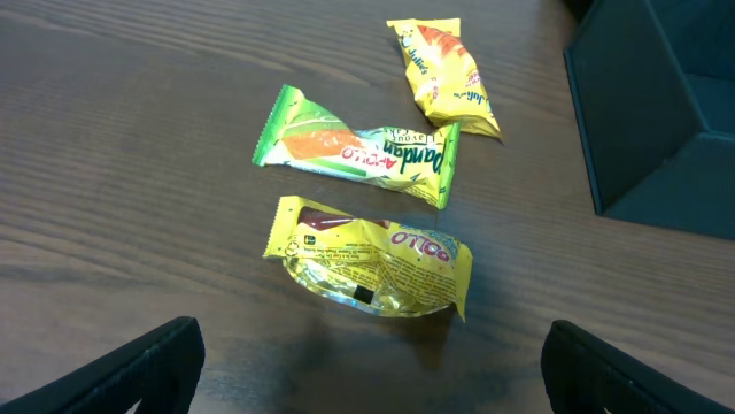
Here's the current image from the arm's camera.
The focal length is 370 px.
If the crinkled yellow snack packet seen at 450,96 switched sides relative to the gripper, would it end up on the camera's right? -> no
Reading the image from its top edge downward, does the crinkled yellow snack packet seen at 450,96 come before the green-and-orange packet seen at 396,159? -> yes
